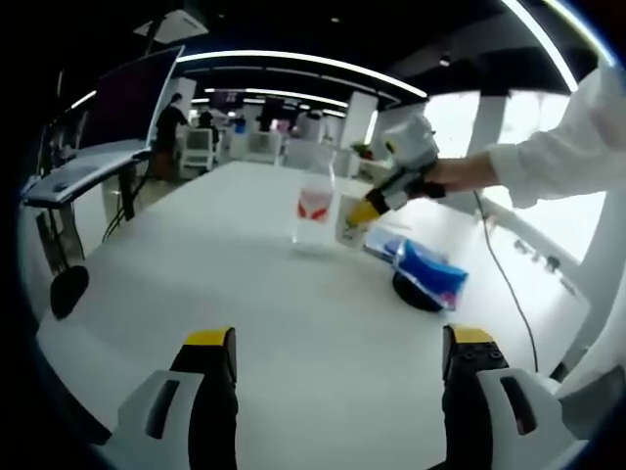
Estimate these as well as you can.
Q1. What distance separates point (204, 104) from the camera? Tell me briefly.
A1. Roughly 3965 mm from the viewpoint.

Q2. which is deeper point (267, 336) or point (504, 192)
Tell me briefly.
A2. Farther: point (504, 192)

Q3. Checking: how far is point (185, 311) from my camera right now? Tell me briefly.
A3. That's 184 mm.

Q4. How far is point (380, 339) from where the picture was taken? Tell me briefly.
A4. Around 228 mm.

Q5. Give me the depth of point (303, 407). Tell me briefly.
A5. It's about 137 mm away.

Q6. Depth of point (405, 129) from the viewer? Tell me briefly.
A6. Point (405, 129) sits about 259 mm away.

